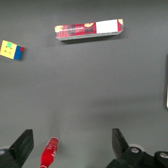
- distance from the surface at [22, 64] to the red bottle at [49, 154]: 37.4cm
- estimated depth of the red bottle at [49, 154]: 48.1cm
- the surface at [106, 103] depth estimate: 59.3cm
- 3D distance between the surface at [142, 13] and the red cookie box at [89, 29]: 23.9cm
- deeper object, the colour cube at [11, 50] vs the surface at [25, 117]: The surface at [25, 117]
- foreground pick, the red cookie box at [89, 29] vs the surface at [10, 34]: The red cookie box at [89, 29]
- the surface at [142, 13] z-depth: 53.6cm
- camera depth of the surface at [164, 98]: 58.7cm
